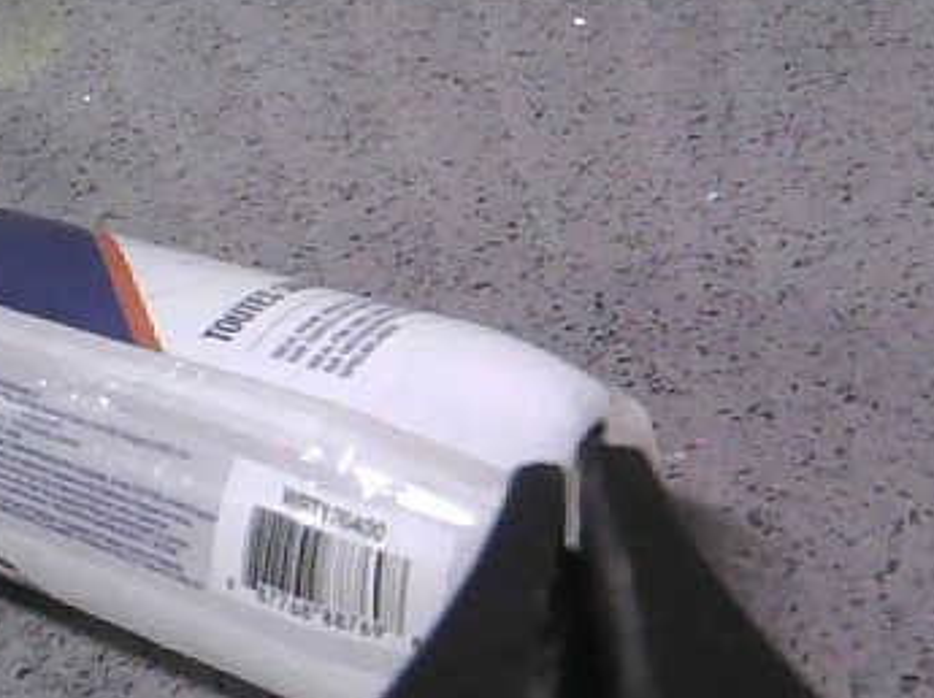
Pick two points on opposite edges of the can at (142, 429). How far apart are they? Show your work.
Real size: about 6.9 cm
Edge pixels: (66, 601), (216, 262)
Size in pixels = sqrt((216 - 66)^2 + (601 - 262)^2) = 371 px
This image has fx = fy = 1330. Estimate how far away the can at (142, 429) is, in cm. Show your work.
Depth = focal length * real size / size in pixels = 1330 * 6.9 / 371 = 24.7 cm
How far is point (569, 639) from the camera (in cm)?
9.1
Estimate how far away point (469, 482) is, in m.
0.217
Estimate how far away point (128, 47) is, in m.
0.487
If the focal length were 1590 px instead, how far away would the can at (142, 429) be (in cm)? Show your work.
Depth = focal length * real size / size in pixels = 1590 * 6.9 / 371 = 29.6 cm
